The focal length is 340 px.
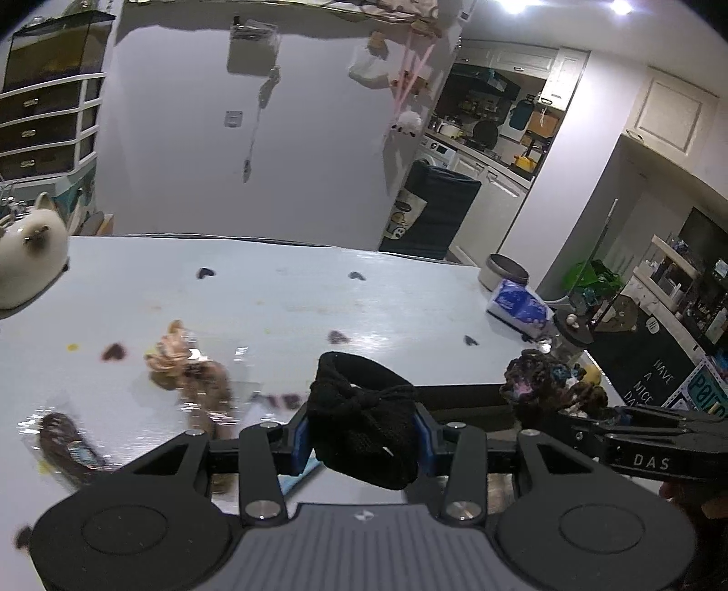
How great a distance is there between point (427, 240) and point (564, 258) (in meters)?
0.906

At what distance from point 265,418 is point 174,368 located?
108mm

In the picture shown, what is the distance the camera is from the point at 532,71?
66.59 inches

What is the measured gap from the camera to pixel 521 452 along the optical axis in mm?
83

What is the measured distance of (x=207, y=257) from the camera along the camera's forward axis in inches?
20.05

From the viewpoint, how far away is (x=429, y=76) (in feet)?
3.070

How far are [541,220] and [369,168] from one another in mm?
1239

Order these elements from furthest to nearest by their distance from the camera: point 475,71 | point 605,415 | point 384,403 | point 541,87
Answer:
1. point 475,71
2. point 541,87
3. point 605,415
4. point 384,403

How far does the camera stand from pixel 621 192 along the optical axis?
4.792 ft

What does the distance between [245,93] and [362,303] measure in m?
0.854

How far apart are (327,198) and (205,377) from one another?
104.5cm

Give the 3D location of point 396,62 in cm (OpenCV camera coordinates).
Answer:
(11.2, -91.2, 87.4)

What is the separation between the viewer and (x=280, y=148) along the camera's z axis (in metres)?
1.009

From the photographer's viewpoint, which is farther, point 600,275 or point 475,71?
point 475,71

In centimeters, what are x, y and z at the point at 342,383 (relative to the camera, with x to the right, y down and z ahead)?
(-0.9, 2.1, 14.0)

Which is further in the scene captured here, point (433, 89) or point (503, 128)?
point (503, 128)

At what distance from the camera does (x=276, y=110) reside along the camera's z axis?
2.988 feet

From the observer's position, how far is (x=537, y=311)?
0.617m

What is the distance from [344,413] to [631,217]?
2.430 m

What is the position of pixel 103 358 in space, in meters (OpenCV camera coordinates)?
(-0.301, 0.030, 0.307)

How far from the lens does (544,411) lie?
186 millimetres

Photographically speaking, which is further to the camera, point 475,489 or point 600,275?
point 600,275

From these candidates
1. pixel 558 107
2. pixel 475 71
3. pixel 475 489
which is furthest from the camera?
pixel 475 71
